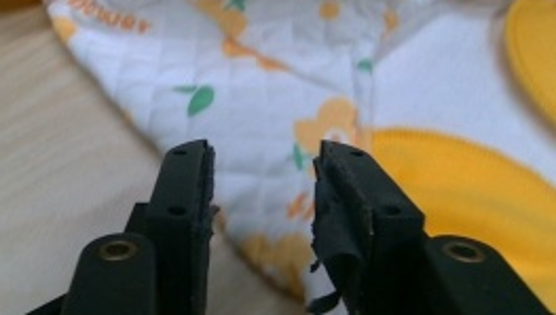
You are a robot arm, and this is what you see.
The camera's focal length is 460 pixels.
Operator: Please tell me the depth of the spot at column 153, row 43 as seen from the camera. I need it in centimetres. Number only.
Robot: 15.0
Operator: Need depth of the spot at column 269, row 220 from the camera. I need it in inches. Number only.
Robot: 4.9
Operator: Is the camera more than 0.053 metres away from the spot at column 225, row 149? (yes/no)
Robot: Yes
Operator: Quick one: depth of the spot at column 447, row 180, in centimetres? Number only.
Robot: 14.2
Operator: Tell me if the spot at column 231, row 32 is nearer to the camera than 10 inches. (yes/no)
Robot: Yes
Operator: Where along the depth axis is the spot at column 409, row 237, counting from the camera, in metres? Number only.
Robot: 0.075
